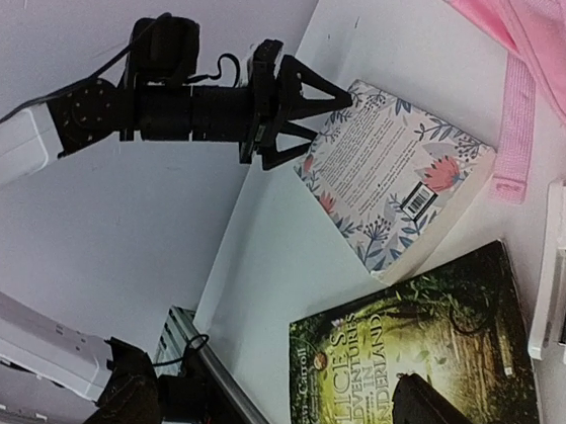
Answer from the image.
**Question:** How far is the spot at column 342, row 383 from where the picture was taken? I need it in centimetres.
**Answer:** 25.7 centimetres

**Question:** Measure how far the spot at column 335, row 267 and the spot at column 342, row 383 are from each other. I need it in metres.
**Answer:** 0.113 metres

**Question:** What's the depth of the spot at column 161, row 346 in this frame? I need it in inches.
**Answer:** 21.6 inches

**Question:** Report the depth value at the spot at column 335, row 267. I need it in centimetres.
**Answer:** 33.1 centimetres

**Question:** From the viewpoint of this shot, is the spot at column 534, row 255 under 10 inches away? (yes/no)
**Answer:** yes

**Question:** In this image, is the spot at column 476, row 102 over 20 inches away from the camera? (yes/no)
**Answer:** no

